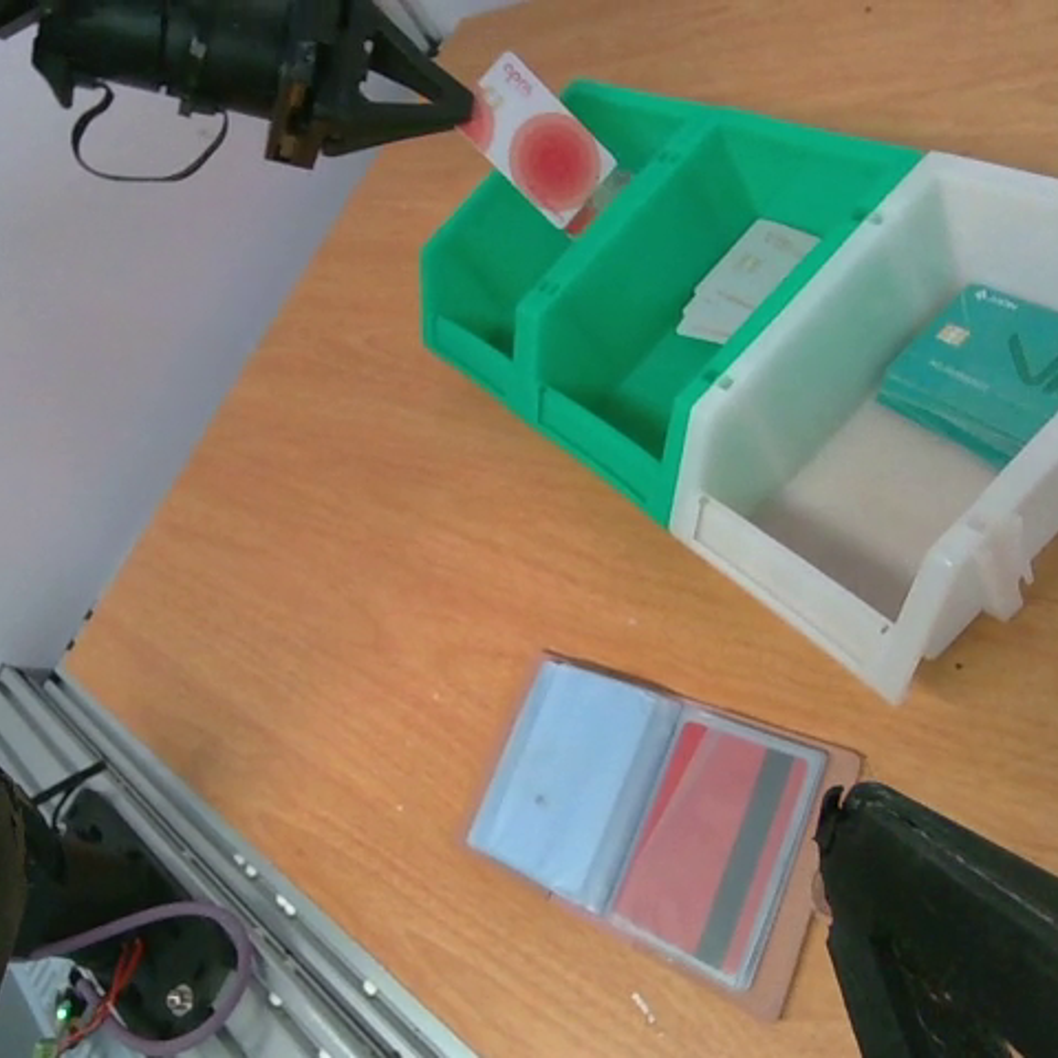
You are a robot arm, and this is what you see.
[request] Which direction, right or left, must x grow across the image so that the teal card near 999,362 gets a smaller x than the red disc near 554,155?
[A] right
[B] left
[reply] B
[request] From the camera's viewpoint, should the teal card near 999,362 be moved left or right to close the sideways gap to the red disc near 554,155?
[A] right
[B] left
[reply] B
